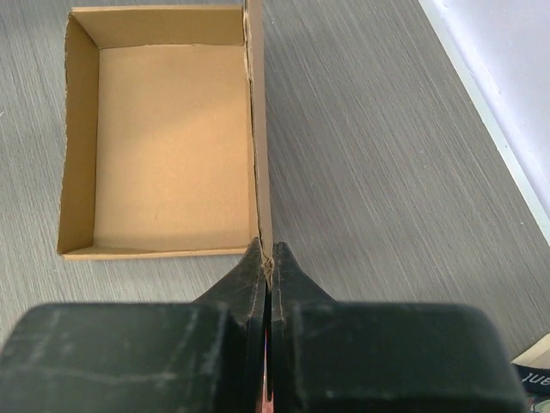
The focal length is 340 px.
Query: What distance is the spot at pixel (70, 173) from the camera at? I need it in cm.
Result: 34.9 cm
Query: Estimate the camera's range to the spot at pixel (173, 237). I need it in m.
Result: 0.383 m
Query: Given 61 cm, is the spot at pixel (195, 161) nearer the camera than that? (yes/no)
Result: yes
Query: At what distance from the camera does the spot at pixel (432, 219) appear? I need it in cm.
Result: 42.5 cm
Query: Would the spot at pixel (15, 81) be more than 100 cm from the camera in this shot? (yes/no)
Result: no
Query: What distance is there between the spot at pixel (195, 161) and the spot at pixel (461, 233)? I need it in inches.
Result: 13.5 in
